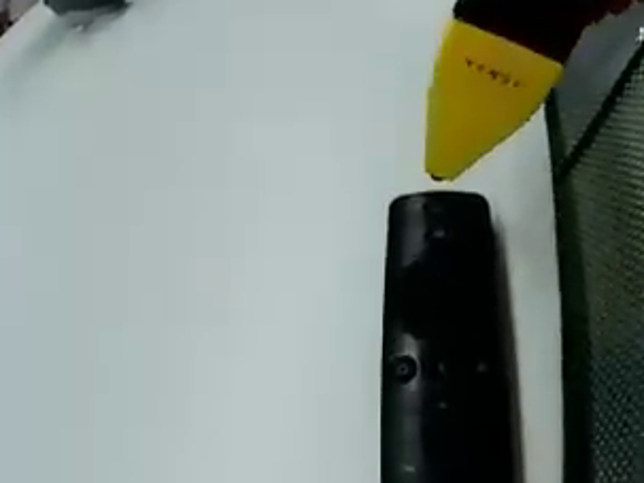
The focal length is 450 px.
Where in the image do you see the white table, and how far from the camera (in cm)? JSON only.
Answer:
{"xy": [160, 301], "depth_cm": 18.7}

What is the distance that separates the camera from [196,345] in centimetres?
17.0

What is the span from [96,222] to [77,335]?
0.215 feet

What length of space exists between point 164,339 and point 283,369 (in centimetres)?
5.7

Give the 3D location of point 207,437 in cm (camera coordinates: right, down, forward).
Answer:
(-4.5, 6.7, 14.9)

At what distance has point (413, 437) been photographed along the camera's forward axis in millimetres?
117

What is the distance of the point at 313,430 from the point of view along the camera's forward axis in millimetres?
139

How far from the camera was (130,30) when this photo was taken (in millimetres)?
392

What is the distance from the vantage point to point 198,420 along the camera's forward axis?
6.03 inches

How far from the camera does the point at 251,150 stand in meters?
0.223

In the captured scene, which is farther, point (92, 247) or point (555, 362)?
point (92, 247)

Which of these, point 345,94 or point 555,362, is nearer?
point 555,362

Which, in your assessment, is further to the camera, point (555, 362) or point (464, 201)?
point (464, 201)

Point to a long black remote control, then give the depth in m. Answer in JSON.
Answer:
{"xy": [443, 386], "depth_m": 0.123}

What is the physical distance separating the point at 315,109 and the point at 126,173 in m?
0.117

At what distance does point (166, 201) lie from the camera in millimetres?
221

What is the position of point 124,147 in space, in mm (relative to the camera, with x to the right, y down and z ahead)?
(-129, -60, 264)

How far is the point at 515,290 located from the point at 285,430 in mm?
92

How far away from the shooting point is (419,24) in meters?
0.256
